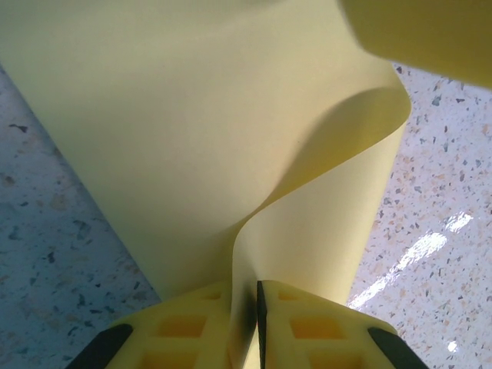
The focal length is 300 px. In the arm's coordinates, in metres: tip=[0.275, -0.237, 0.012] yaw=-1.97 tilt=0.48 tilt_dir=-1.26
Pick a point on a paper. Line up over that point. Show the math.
Paper: at (216, 122)
Going straight down, the gripper lands at: (250, 294)
Error right in the picture ≈ -0.009 m
Error up in the picture ≈ 0.053 m
Picture right, in the arm's axes = (cos(yaw), sin(yaw)) = (cos(-1.97), sin(-1.97)) = (-0.389, -0.921)
Picture up, in the arm's axes = (-sin(yaw), cos(yaw)) = (0.921, -0.389)
Move = error right · picture right + error up · picture up = -0.009 · (-0.389, -0.921) + 0.053 · (0.921, -0.389) = (0.052, -0.012) m
Goal = tip + move = (0.275, -0.237) + (0.052, -0.012) = (0.327, -0.249) m
Length of the move = √(0.052² + (-0.012)²) = 0.053 m
Already lined up (within 0.02 m)? 0.053 ≥ 0.02, so no
